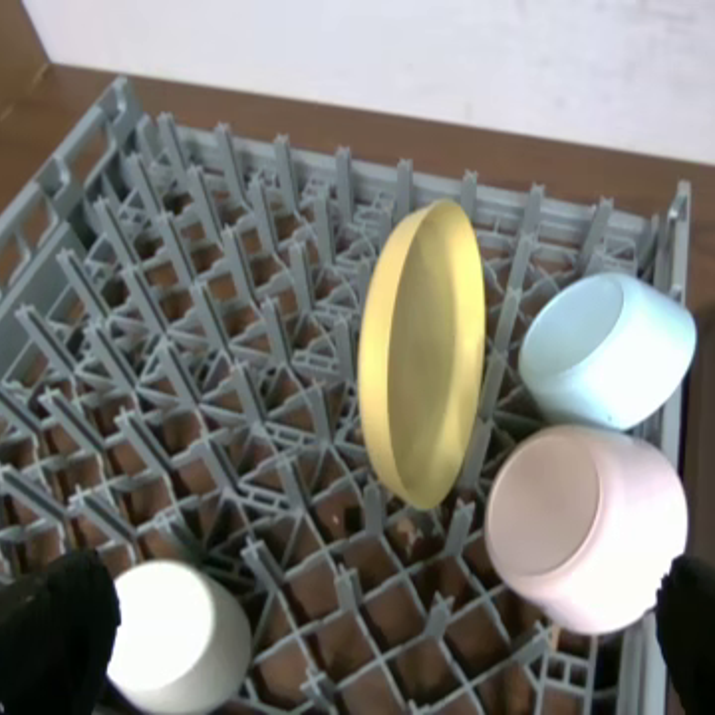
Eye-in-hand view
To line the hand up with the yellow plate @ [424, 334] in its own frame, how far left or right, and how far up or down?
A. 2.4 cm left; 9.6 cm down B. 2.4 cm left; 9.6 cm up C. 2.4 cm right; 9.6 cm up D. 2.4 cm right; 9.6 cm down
D.
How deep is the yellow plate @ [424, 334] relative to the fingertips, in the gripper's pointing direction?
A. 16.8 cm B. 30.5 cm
B.
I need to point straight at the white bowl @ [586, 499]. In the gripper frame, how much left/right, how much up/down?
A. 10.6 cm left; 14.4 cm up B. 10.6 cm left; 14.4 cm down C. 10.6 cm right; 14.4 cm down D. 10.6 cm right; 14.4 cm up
C.
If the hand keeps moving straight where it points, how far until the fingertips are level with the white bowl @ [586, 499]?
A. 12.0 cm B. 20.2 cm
B.
